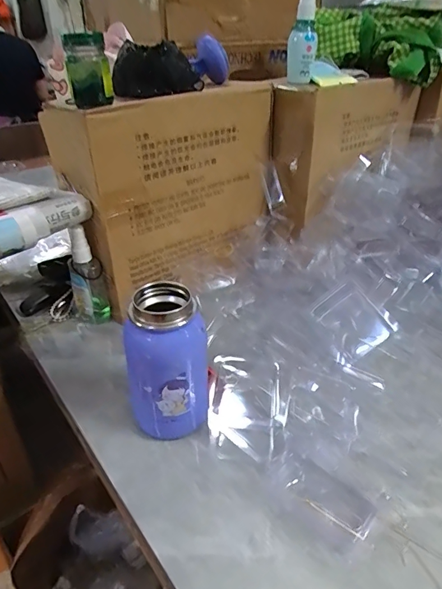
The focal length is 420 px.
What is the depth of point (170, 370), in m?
0.362
